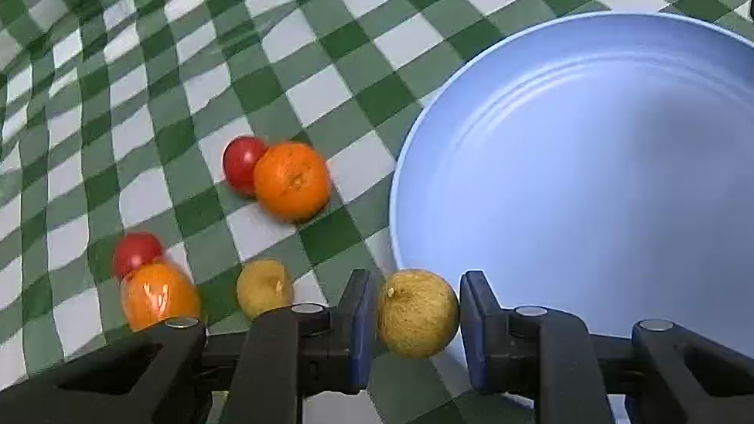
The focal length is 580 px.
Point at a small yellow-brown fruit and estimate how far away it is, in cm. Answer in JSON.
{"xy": [417, 312], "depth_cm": 14.1}
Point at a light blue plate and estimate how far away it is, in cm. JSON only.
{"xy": [622, 170], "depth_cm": 24.9}
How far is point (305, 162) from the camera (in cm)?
27.5
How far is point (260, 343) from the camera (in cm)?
8.8
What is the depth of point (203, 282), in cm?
27.4
